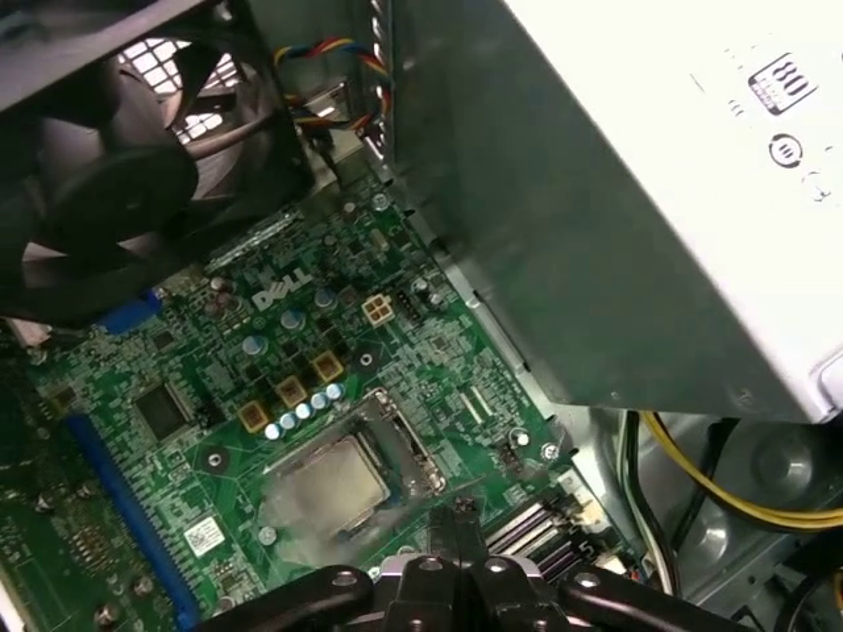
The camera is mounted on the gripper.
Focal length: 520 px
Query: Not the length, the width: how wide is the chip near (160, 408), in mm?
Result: Maybe 15 mm.
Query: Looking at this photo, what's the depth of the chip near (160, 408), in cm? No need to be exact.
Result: Depth: 22 cm.
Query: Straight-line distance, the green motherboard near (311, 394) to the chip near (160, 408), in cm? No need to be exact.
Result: Close to 6 cm.
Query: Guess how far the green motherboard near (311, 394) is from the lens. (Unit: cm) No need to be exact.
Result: I'd say 22 cm.
